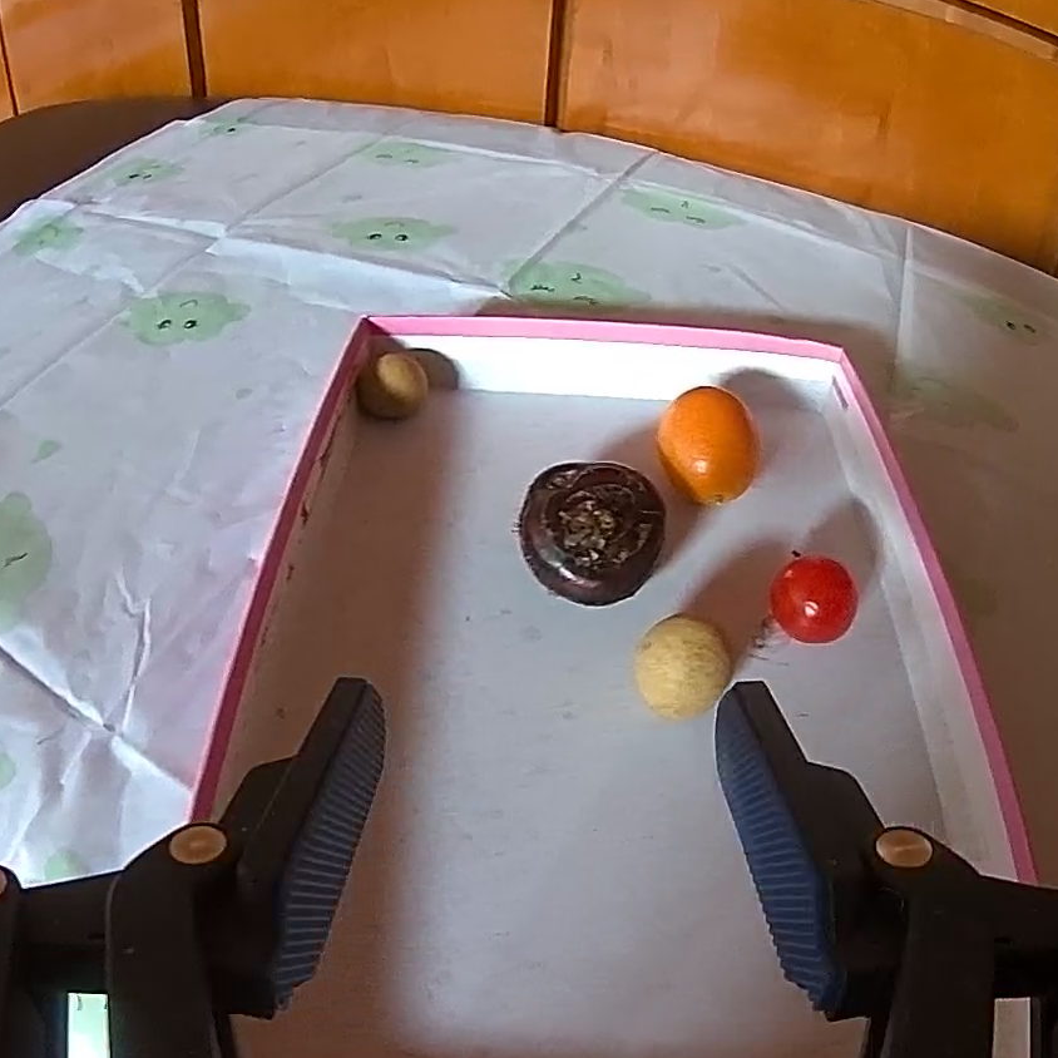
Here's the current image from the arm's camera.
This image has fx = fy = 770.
The dark round fruit at [591, 519] is approximately 4 centimeters in width.
